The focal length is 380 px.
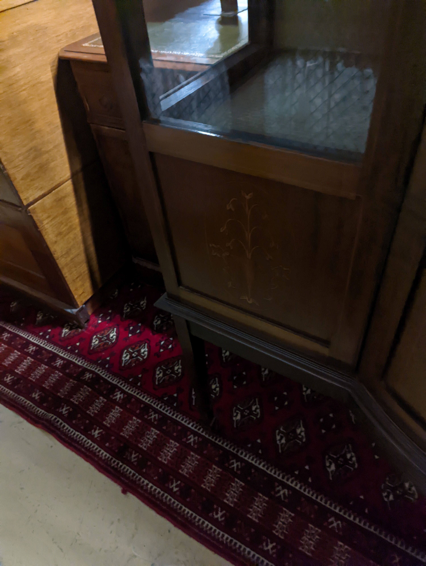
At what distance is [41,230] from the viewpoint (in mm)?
1271

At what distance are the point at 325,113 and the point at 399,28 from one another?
0.54 ft

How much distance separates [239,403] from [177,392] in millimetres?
219

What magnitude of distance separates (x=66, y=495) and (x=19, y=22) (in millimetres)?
1360

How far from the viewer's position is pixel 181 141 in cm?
55

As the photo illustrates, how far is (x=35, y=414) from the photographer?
1.33m

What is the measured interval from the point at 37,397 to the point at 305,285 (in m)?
1.18

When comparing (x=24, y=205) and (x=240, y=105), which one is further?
(x=24, y=205)

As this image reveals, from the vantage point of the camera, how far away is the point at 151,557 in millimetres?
1006

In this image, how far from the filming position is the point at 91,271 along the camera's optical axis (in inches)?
61.0

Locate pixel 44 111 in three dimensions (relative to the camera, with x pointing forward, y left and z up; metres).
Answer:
(1.16, 0.52, 0.53)

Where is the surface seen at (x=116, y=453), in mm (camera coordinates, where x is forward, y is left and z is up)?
(1201, 306, -545)

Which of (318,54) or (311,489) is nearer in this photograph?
(318,54)

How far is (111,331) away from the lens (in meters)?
1.58

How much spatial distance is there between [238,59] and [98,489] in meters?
1.19

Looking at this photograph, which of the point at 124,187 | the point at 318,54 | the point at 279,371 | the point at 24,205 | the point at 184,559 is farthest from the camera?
the point at 124,187

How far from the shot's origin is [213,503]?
107 cm

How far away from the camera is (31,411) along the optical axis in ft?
4.38

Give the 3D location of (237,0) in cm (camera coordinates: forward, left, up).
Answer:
(76, -5, 57)

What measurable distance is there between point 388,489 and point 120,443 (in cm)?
82

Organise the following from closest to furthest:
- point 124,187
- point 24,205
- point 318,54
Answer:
point 318,54 → point 24,205 → point 124,187

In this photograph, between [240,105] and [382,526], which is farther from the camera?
[382,526]

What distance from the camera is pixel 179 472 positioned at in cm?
114
